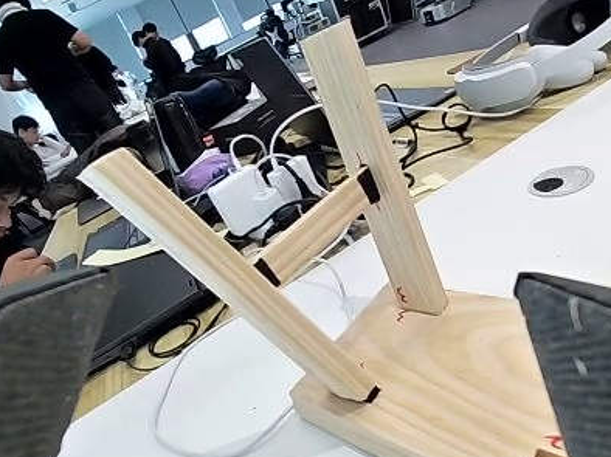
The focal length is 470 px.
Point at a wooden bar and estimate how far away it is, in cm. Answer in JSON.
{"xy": [334, 56], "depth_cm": 26.7}
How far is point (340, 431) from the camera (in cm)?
32.9
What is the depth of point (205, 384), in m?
0.47
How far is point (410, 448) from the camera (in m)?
0.28
